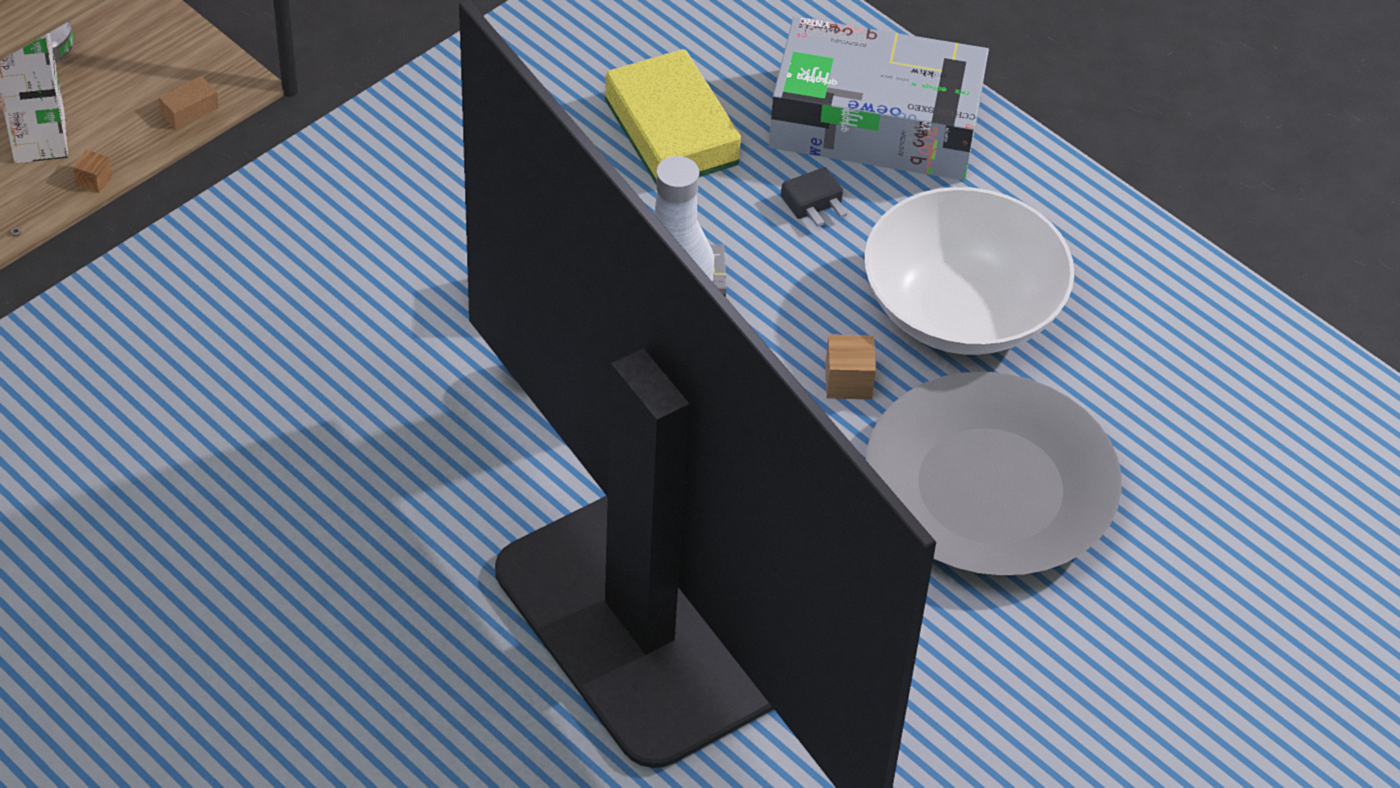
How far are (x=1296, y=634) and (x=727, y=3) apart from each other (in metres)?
0.77

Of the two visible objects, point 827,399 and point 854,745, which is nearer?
point 854,745

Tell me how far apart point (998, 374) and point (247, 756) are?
64.6 cm

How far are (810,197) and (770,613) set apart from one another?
54.0cm

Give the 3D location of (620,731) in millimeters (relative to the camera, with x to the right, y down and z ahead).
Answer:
(-56, 237, 2007)

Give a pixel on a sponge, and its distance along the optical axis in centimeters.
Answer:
[672,114], 235.9 centimeters

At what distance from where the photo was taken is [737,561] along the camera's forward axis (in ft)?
6.22

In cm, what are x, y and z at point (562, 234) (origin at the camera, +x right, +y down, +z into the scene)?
(-9.2, -10.7, 192.1)

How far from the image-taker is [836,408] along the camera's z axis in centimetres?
221.3

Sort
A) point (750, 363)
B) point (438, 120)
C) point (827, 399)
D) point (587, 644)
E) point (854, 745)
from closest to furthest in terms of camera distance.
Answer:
1. point (750, 363)
2. point (854, 745)
3. point (587, 644)
4. point (827, 399)
5. point (438, 120)

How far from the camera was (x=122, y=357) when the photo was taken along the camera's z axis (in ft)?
7.27

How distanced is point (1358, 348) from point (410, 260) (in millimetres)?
758

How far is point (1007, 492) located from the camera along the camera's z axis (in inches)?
85.16

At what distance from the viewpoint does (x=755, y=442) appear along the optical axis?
5.862 ft

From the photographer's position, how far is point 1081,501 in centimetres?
215.3

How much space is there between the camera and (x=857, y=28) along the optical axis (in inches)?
94.23

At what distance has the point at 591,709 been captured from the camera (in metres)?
2.03

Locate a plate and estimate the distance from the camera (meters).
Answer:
[998,471], 2.175 meters

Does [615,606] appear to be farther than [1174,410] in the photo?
No
